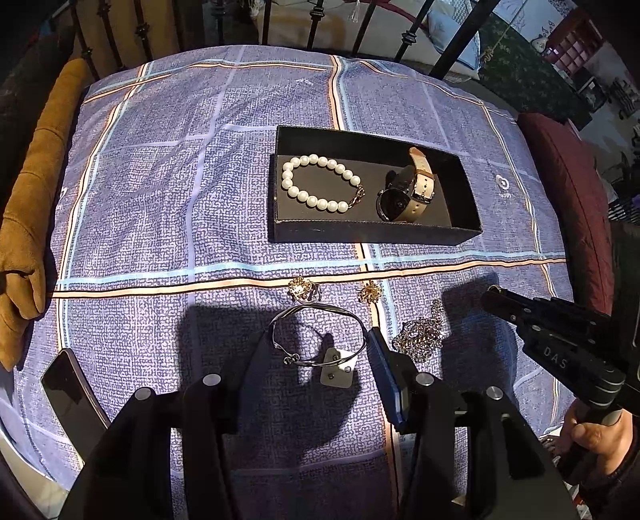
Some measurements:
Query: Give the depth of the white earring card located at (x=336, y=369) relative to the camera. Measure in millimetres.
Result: 180 millimetres.
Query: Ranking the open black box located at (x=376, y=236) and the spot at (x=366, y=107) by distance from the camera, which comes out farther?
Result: The spot at (x=366, y=107).
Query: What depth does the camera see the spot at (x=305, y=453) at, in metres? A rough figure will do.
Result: 0.15 metres.
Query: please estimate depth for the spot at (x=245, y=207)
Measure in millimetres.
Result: 207 millimetres.
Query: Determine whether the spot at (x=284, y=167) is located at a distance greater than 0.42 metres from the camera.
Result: No.
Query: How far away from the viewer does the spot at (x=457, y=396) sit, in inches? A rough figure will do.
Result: 3 inches.
